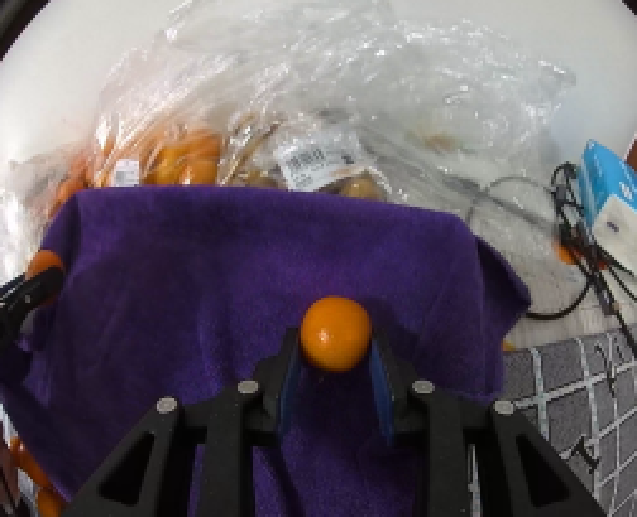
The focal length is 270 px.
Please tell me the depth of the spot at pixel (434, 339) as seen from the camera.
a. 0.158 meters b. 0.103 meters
b
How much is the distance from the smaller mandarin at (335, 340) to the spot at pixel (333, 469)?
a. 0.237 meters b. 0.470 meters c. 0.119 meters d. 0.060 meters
d
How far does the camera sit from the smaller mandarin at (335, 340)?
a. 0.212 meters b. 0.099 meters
b
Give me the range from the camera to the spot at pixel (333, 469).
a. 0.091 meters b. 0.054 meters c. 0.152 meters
a
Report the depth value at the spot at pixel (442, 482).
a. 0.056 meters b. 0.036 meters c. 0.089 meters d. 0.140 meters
b
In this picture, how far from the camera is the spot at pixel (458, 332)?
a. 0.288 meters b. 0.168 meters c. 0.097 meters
c
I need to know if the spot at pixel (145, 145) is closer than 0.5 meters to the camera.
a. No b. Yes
b
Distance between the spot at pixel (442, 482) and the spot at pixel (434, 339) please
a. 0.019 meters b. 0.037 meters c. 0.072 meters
c
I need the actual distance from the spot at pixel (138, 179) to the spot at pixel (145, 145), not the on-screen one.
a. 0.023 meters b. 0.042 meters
b
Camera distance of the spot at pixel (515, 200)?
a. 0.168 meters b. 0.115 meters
a
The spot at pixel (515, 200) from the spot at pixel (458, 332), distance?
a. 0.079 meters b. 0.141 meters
b
